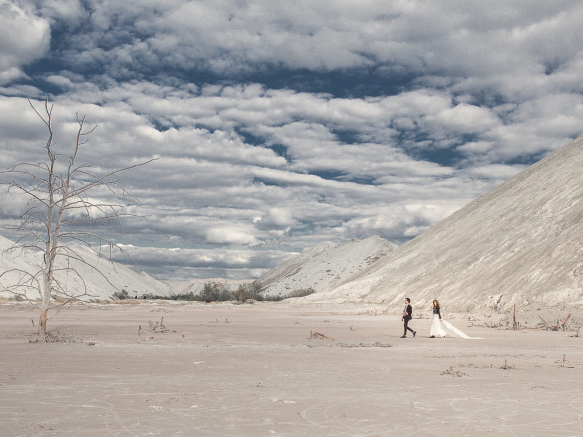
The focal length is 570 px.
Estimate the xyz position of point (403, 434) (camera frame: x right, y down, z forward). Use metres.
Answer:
(1.47, 2.83, 7.58)

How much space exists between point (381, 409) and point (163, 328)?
18.7 metres

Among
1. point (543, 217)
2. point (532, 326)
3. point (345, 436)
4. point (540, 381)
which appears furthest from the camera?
point (543, 217)

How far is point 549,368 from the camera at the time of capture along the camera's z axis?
14426 mm

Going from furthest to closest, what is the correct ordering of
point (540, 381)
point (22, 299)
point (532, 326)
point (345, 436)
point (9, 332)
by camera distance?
point (22, 299), point (532, 326), point (9, 332), point (540, 381), point (345, 436)

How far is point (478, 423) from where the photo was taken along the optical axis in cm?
821

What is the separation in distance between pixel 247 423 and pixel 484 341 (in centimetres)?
1675

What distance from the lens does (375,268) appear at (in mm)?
80008

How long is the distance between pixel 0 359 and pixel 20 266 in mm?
66009

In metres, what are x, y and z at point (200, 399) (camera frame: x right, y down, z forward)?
(-1.55, 3.08, 9.79)

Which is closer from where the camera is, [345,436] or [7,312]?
[345,436]

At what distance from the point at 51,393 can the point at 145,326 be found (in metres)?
20.4

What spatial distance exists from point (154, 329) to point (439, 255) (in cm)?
4228

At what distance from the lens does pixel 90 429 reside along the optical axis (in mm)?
7603

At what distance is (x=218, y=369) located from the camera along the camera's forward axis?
13559 mm

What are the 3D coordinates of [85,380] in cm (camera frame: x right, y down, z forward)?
(-418, 328, 1159)

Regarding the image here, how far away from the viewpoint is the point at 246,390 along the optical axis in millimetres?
10737

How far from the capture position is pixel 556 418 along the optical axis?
8.60m

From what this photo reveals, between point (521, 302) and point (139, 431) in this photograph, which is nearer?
point (139, 431)

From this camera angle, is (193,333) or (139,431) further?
(193,333)

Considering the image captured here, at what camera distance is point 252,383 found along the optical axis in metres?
11.5

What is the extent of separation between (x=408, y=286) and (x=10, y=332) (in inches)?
1632

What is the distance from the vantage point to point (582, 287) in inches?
1429
